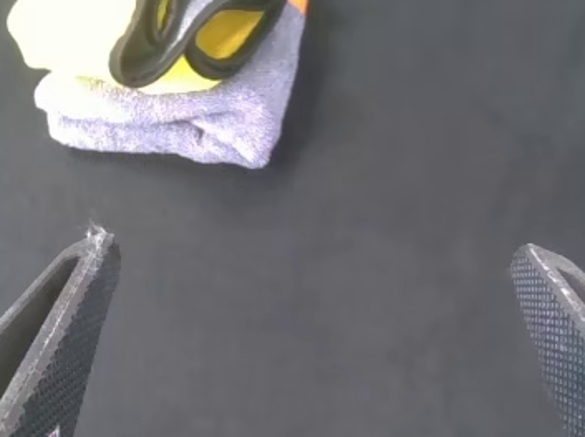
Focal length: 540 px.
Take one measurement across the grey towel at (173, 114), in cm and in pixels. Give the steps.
Physical size ≈ 16.0 cm
Edges: (69, 145), (292, 80)
Size in pixels = √((292 - 69)² + (145 - 80)²) = 232 px
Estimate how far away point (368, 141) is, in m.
0.37
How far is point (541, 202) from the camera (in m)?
0.36
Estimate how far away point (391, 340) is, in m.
0.35
